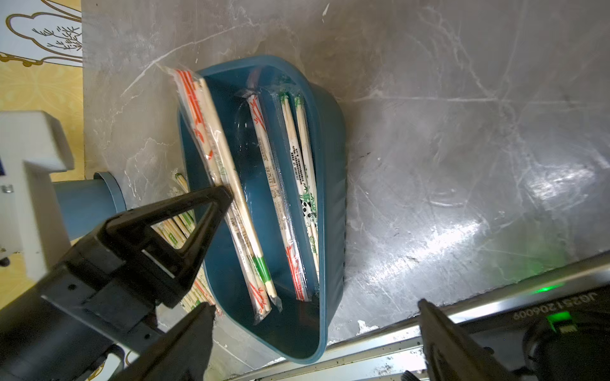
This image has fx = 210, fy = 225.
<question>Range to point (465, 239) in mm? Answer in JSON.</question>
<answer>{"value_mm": 162}</answer>
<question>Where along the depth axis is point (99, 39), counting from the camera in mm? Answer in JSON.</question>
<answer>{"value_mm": 384}</answer>
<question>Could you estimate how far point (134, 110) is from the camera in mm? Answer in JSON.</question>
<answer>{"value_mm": 380}</answer>
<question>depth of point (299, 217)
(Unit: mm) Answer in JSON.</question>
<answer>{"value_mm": 232}</answer>
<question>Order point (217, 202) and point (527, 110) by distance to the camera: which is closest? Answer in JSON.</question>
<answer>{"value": "point (527, 110)"}</answer>
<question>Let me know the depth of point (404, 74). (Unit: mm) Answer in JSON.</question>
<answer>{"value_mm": 156}</answer>
